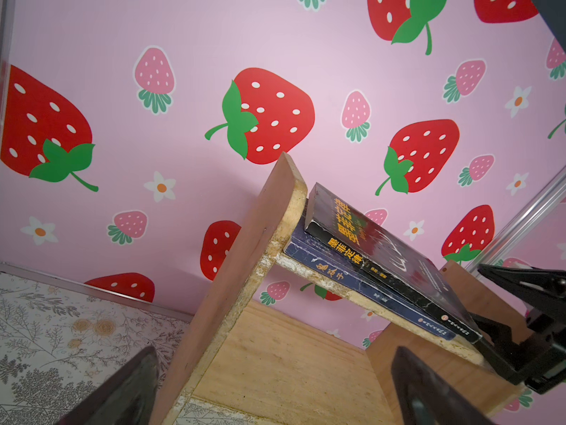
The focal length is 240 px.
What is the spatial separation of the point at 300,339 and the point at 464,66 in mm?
633

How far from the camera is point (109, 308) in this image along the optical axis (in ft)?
1.717

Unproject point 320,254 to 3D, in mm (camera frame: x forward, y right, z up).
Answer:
(216, 34, -37)

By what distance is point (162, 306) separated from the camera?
62.1 cm

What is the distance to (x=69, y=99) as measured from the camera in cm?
41.6

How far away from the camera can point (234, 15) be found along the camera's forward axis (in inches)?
16.56

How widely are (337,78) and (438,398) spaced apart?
0.526 metres

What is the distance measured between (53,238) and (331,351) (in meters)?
0.636

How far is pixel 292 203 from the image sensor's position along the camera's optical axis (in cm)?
20.6

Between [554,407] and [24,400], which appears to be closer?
[24,400]

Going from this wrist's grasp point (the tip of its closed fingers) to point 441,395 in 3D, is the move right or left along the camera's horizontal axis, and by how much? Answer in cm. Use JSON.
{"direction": "right", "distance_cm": 4.7}

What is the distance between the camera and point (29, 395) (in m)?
0.347

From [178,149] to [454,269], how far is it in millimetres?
583

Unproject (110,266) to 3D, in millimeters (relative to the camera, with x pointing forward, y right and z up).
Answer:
(552, -412, -122)

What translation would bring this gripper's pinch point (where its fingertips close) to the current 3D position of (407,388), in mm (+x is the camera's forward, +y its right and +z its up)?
(-13, 46, 0)

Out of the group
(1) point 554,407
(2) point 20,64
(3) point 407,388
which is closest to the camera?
(3) point 407,388

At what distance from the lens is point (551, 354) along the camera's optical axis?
0.234m

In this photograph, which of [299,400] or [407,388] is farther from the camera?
[299,400]

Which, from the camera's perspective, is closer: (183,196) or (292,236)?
(292,236)

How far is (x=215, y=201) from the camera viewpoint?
54.3 centimetres

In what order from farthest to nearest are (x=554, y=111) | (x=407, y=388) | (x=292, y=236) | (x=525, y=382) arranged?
(x=554, y=111) → (x=525, y=382) → (x=292, y=236) → (x=407, y=388)

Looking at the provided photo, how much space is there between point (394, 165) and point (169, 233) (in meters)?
0.561

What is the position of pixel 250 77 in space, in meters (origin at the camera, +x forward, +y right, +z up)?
(0.462, -0.062, 0.238)

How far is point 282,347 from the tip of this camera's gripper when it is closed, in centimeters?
36.9

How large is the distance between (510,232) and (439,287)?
659 millimetres

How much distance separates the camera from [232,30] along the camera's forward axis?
42.8 cm

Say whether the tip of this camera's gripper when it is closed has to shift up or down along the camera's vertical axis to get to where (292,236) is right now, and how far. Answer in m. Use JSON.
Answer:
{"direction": "up", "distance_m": 0.034}
